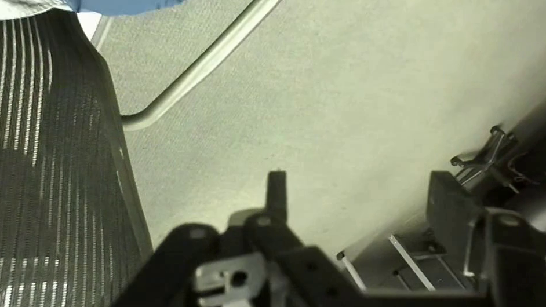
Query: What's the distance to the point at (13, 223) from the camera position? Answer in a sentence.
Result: The range from the camera to the point at (13, 223) is 0.41 m.
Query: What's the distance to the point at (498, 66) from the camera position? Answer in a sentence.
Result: The range from the camera to the point at (498, 66) is 2.40 m.
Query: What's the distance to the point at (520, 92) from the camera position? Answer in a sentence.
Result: The range from the camera to the point at (520, 92) is 2.79 m.
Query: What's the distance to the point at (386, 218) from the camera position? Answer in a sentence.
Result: The range from the camera to the point at (386, 218) is 3.33 m.
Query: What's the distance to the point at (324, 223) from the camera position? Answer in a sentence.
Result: The range from the camera to the point at (324, 223) is 2.88 m.
